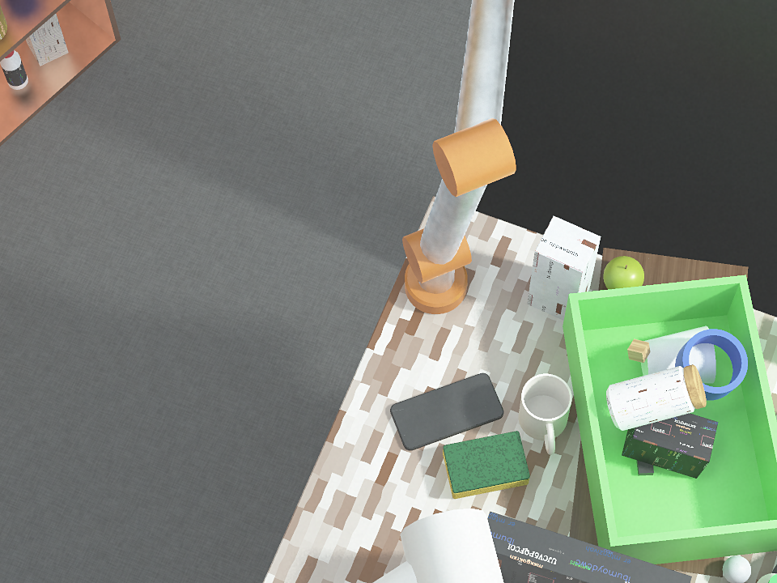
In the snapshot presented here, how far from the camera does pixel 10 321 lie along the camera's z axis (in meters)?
3.776

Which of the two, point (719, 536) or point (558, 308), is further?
point (558, 308)

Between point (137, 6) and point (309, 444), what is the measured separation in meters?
1.110

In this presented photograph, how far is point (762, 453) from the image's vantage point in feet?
8.631

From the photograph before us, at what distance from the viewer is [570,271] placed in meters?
2.612

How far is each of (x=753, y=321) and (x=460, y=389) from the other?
438 millimetres

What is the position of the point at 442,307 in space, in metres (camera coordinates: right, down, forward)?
(0.081, 0.024, 2.750)

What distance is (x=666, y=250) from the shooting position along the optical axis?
325.4cm

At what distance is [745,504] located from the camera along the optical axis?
8.674 feet

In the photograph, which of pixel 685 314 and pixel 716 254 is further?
pixel 716 254

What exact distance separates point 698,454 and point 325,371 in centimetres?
126.4

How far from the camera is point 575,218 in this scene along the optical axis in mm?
3279

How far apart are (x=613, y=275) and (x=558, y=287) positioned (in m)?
0.112

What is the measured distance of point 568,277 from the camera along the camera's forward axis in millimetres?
2631

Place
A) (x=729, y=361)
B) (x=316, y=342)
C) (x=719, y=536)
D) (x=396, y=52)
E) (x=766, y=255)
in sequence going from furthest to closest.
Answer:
(x=396, y=52)
(x=316, y=342)
(x=766, y=255)
(x=729, y=361)
(x=719, y=536)

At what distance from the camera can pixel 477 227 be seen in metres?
2.836

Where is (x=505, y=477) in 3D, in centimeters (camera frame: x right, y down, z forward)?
(16.8, 26.7, 263.4)
